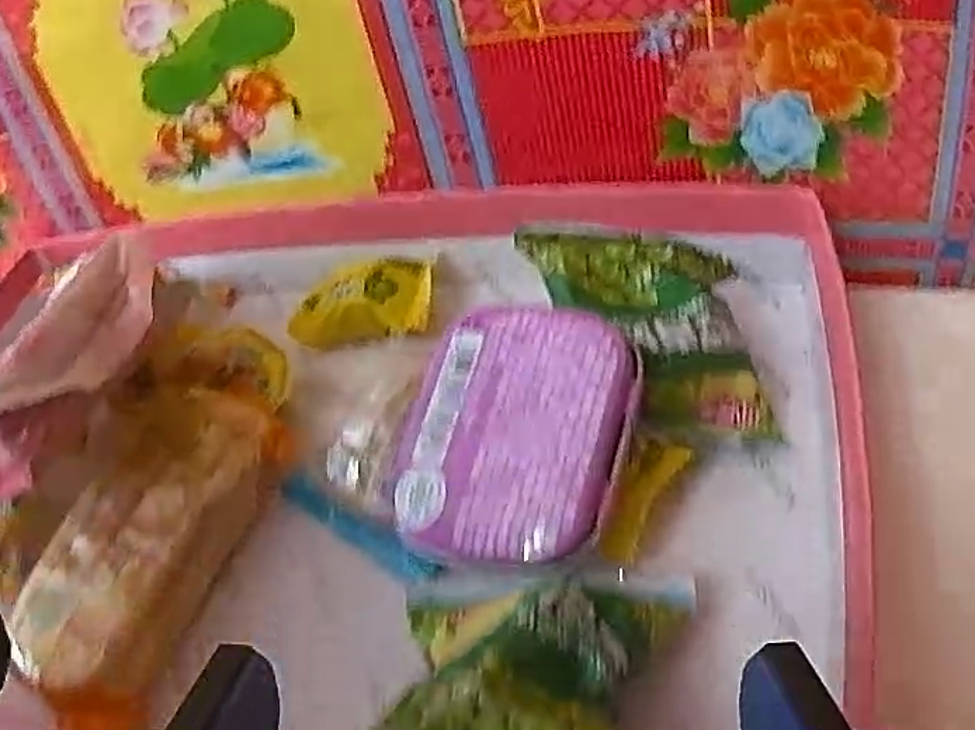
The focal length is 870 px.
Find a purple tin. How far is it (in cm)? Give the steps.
Pixel: (514, 431)
Edges: (476, 560), (552, 309)
Span in pixels = √((552 - 476)² + (560 - 309)²) = 262 px
Actual span ≈ 5.7 cm
Distance from the camera = focal length · actual span / span in pixels = 870 · 5.7 / 262 = 18.9 cm
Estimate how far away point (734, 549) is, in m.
0.19
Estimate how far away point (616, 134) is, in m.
0.23
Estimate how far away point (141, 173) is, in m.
0.26
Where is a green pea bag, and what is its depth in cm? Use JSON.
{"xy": [648, 285], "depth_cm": 20.9}
